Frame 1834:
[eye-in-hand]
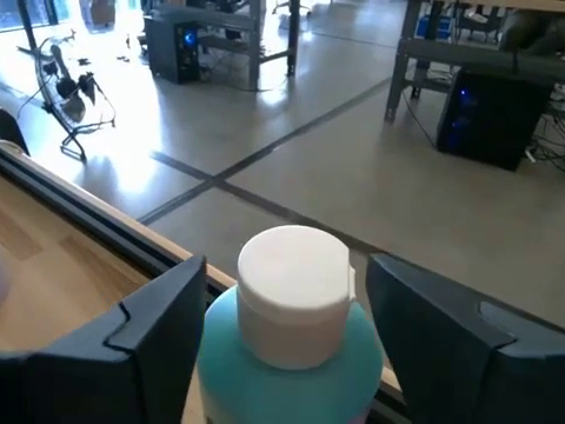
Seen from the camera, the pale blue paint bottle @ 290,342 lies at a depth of 0.08 m.
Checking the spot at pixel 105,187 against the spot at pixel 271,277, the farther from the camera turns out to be the spot at pixel 105,187.
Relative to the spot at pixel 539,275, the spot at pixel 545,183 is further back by 0.58 m.
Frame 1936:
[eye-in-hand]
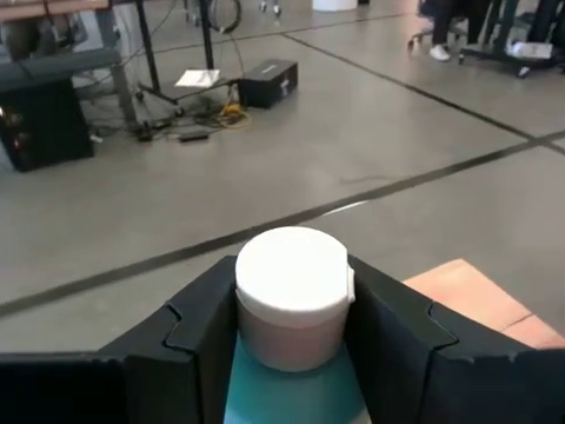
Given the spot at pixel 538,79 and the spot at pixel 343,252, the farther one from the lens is the spot at pixel 538,79.
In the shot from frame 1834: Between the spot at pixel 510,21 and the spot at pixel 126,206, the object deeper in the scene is the spot at pixel 510,21.
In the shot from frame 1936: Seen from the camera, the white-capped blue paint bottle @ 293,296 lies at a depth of 0.08 m.
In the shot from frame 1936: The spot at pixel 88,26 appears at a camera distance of 2.65 m.
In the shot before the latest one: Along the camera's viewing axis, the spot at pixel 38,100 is 2.87 m out.
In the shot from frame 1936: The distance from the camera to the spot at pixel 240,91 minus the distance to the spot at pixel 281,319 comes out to 2.75 m.
